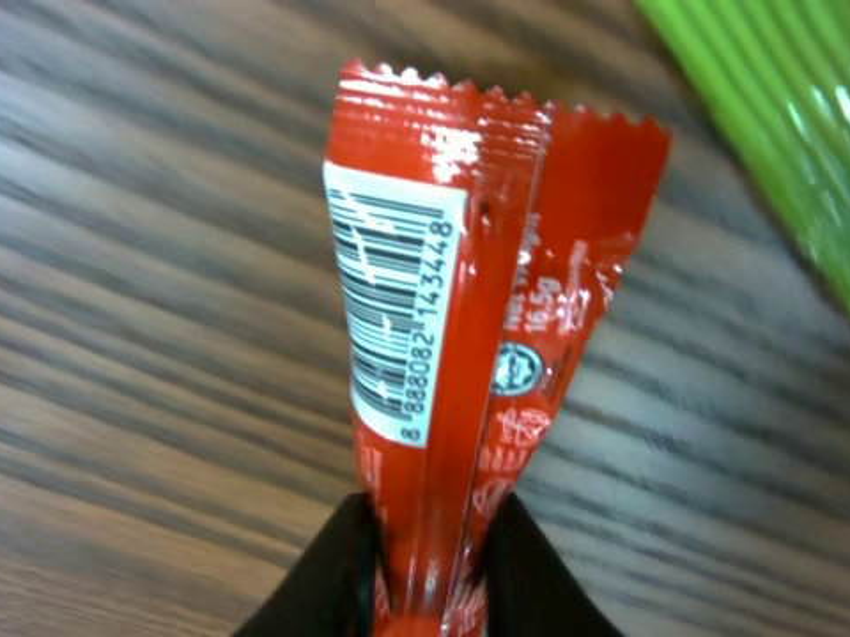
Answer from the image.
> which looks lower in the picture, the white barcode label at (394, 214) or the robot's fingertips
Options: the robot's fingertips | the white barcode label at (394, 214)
the robot's fingertips
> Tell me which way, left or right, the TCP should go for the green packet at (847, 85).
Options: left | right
right
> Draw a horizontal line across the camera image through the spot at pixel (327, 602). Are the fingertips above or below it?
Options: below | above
above
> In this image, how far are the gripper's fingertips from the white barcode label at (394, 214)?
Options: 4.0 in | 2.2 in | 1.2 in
2.2 in
